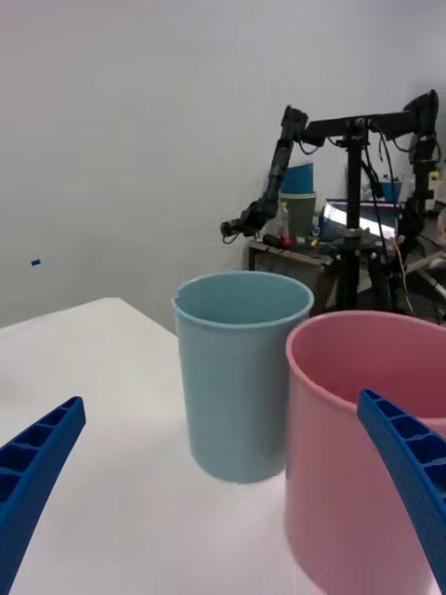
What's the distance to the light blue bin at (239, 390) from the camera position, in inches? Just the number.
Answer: 15.4
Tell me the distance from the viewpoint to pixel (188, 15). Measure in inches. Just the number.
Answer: 57.3
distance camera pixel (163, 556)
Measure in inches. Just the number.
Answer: 14.6
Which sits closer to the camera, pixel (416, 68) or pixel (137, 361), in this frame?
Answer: pixel (137, 361)
